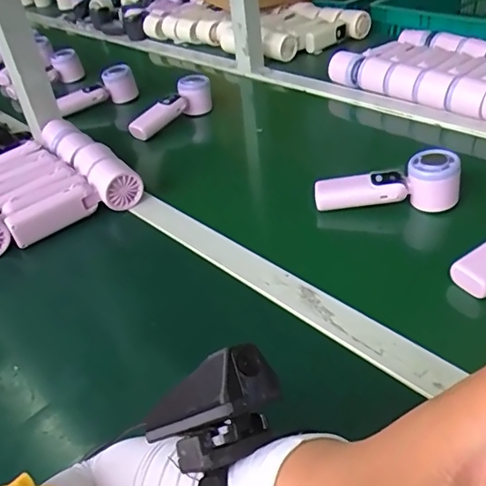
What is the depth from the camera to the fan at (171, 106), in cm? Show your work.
Edges: (128, 125), (211, 88)
Physical span parallel to the image plane ≈ 15.6 cm
Apparent span = √((211 - 128)² + (125 - 88)²) = 91 px
Focal length ≈ 500 px
Depth = focal length · physical span / apparent span = 500 · 15.6 / 91 = 85.7 cm
